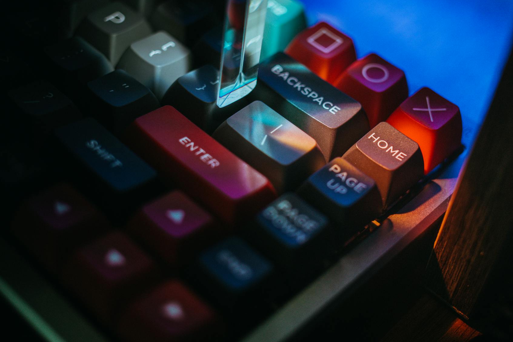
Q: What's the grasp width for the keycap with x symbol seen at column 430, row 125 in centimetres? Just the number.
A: 1.8
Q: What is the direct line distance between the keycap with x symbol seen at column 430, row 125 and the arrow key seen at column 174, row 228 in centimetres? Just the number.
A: 7.0
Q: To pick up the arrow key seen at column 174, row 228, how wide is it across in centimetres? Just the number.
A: 1.9
